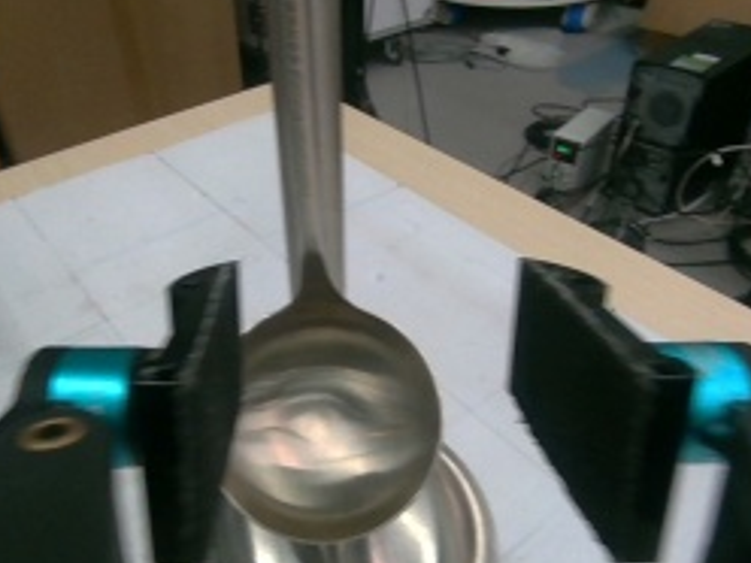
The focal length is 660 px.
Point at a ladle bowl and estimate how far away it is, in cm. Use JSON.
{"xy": [328, 419], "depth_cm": 19.5}
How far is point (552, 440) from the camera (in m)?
0.096
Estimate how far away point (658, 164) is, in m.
1.504
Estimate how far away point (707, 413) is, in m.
0.074
